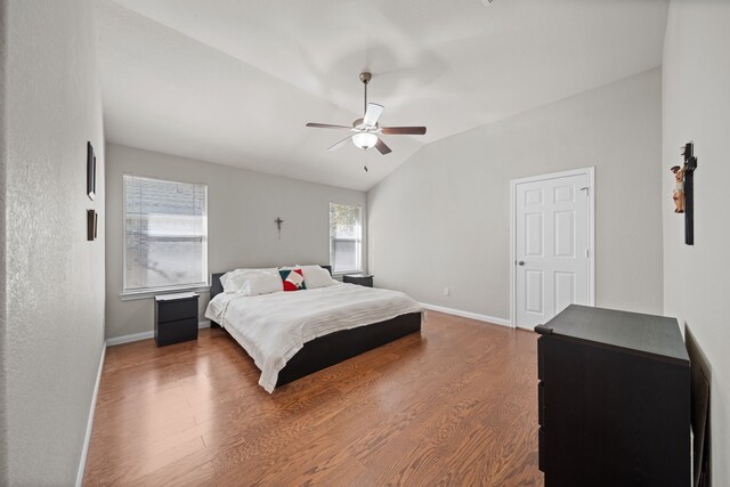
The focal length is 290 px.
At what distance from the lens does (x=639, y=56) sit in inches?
110

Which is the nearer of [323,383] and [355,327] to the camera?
[323,383]

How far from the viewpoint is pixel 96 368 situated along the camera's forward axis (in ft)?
7.66

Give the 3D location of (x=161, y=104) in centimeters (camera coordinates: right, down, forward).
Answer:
(-214, -146, 303)

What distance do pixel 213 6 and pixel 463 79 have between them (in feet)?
7.83

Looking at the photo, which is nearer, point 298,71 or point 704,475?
point 704,475

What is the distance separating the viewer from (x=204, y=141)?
12.4 feet

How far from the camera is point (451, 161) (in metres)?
4.76

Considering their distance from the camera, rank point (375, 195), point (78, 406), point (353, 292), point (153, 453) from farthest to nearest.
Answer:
1. point (375, 195)
2. point (353, 292)
3. point (153, 453)
4. point (78, 406)

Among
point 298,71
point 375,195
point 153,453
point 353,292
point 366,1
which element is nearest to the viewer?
point 153,453

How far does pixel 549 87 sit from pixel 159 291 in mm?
5362

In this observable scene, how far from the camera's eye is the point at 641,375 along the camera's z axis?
3.76 ft

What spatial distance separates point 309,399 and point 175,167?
3.53 m

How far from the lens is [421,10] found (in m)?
2.21

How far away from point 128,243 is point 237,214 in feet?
4.55

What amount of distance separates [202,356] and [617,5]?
488cm

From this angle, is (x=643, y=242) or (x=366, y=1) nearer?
(x=366, y=1)

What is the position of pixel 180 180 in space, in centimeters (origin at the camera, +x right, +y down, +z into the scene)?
(-253, -86, 396)

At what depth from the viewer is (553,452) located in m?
1.32

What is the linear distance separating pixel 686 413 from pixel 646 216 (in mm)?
2807

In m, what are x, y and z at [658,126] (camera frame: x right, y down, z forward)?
(3.00, -1.20, 2.95)

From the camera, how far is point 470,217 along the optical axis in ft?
14.9

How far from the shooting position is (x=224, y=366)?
288cm
